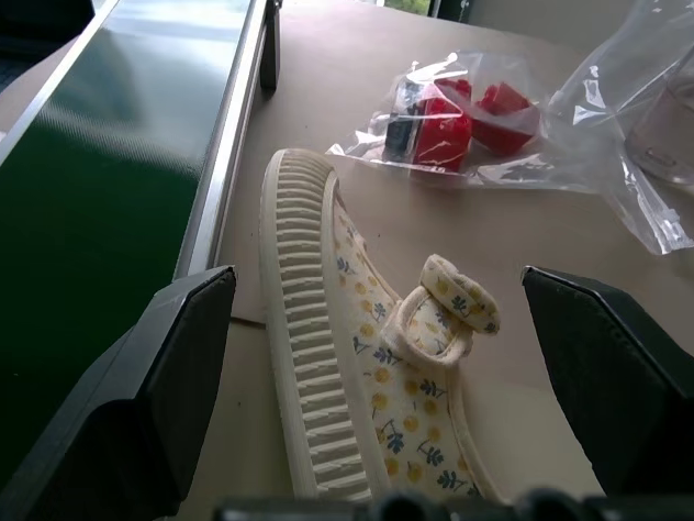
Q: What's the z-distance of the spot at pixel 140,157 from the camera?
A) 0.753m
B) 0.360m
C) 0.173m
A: C
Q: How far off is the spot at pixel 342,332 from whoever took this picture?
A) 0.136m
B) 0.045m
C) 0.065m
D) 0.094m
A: A
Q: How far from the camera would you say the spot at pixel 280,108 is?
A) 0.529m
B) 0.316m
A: B
